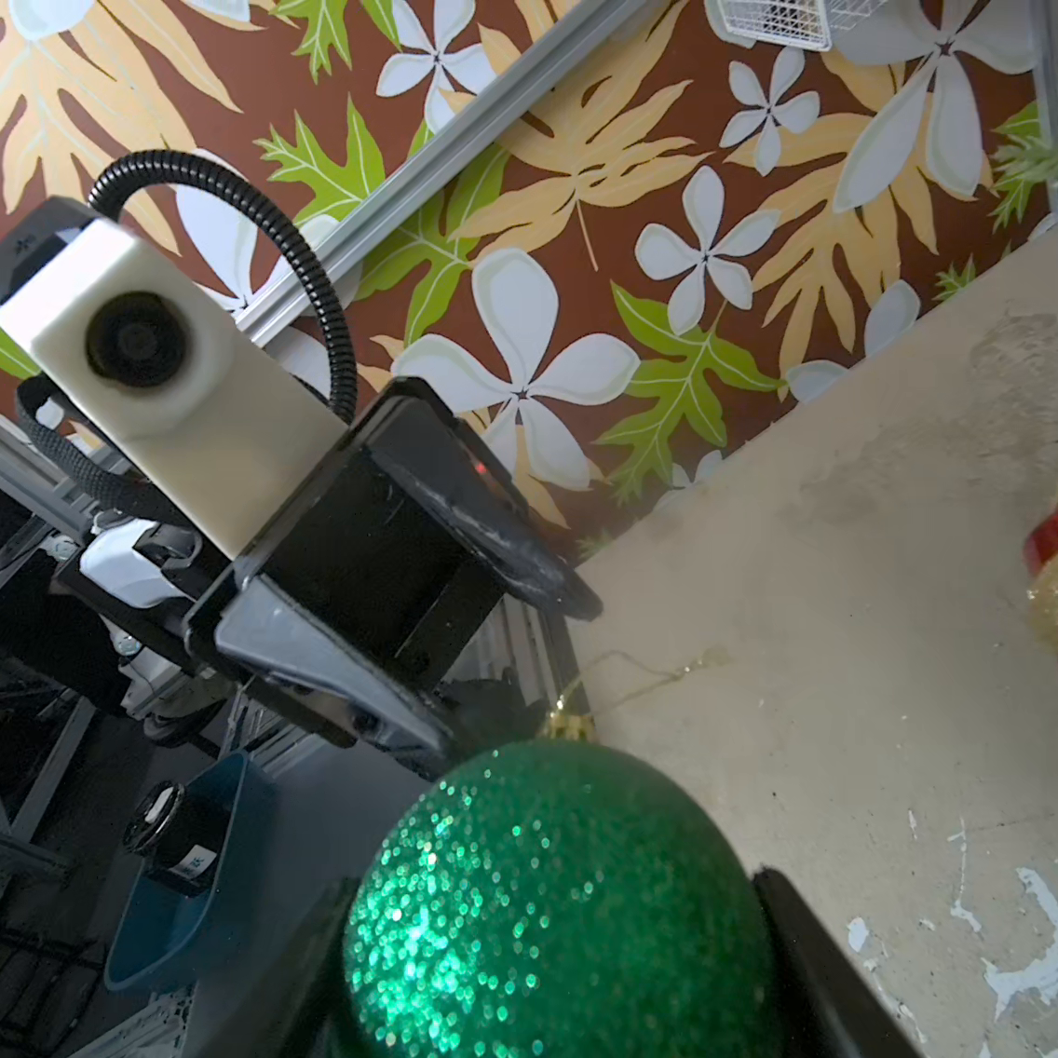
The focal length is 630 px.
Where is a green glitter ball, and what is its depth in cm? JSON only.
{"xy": [559, 952], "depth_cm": 6.5}
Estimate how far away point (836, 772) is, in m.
0.442
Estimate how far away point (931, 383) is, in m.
0.609
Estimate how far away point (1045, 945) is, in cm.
32.8
